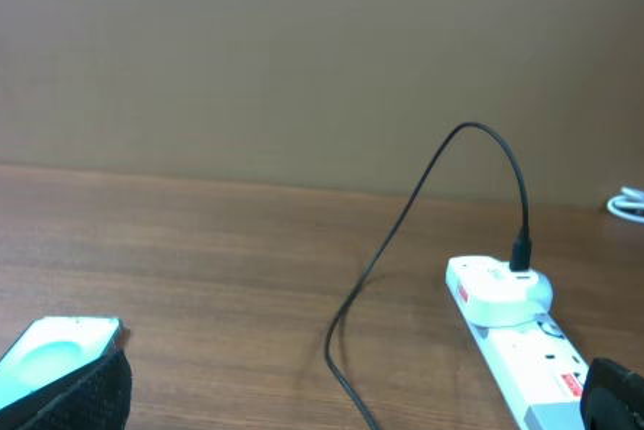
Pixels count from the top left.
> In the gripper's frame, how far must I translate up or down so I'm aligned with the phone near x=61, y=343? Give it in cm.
Down 16.0 centimeters
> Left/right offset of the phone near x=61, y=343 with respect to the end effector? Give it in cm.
Left 21.6 centimeters
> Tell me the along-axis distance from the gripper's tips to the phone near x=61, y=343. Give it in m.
Approximately 0.193 meters
